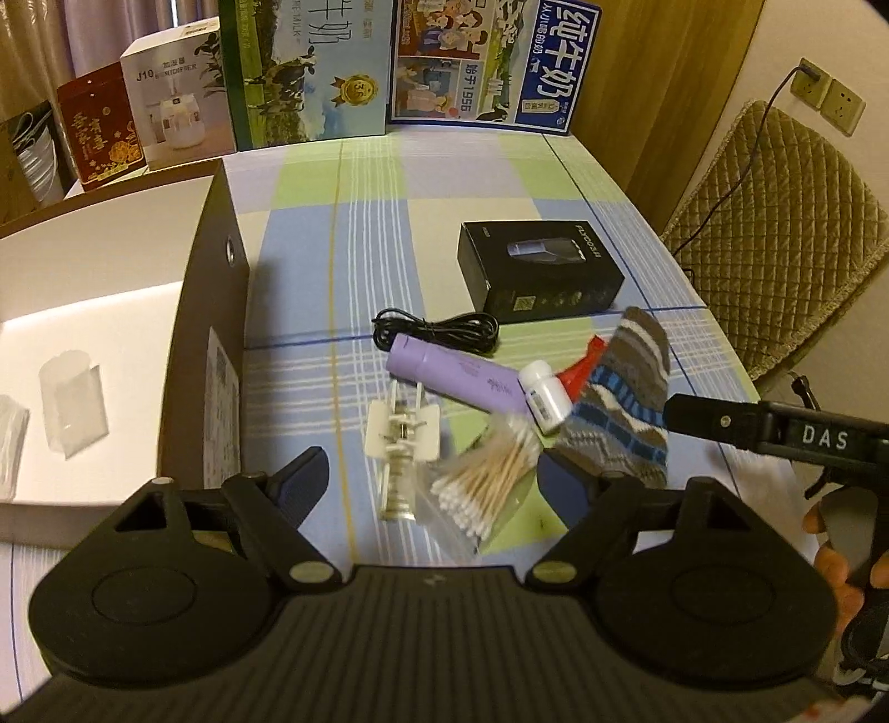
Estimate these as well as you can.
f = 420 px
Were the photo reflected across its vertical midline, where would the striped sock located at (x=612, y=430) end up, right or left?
left
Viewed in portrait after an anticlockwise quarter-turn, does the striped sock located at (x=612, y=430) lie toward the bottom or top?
top
